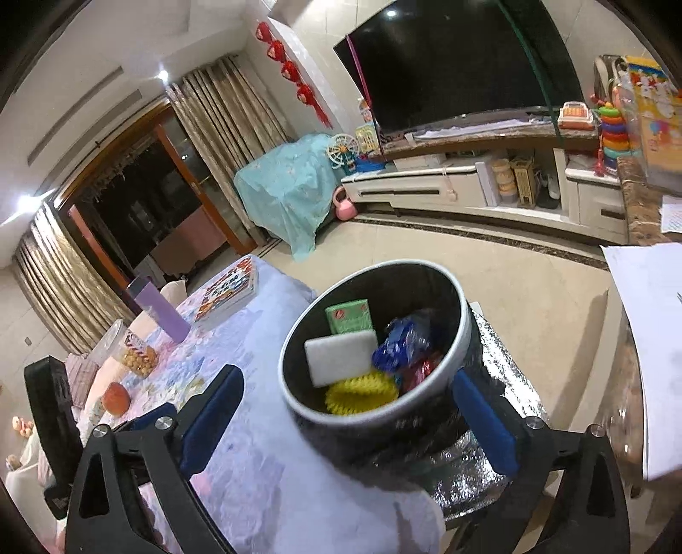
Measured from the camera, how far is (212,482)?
0.719 feet

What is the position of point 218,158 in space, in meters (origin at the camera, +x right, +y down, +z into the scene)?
(-1.315, -1.375, 2.201)

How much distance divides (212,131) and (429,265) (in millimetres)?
2821

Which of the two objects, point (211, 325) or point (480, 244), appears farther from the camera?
point (480, 244)

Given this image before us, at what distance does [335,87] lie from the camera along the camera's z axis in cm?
159.0

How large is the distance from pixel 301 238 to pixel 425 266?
173.0 centimetres

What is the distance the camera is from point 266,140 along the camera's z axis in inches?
94.83

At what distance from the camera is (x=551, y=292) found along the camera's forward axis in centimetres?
69.6

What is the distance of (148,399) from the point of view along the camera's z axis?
0.446 metres

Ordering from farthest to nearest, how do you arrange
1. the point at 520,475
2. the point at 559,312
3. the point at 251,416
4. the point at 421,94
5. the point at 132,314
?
the point at 132,314
the point at 421,94
the point at 559,312
the point at 251,416
the point at 520,475

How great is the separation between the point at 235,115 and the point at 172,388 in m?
2.804

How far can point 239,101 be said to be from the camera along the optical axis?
208.6 centimetres

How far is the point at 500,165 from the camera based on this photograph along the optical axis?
894 mm

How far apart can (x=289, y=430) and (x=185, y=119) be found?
2952 millimetres

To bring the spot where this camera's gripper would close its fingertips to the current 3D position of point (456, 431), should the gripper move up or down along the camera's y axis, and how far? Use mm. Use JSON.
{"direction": "down", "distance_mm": 74}

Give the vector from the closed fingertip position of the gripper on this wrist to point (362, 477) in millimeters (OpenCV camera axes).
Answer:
(12, 116, 49)

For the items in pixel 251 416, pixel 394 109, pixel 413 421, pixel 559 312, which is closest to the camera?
pixel 413 421

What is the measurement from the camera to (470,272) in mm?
988

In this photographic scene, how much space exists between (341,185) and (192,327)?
1667mm

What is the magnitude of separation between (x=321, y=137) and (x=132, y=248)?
117.24 inches

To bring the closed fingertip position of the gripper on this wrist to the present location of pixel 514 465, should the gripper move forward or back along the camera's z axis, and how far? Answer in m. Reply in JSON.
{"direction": "back", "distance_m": 0.075}

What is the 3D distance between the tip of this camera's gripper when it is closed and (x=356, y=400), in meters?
0.168

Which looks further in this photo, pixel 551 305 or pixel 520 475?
pixel 551 305

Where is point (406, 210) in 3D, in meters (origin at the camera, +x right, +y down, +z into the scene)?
(0.390, -0.536, 1.626)

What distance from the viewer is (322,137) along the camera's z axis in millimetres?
1926

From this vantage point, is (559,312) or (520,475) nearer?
(520,475)

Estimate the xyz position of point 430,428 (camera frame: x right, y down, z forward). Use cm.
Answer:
(6.5, 10.5, 17.6)
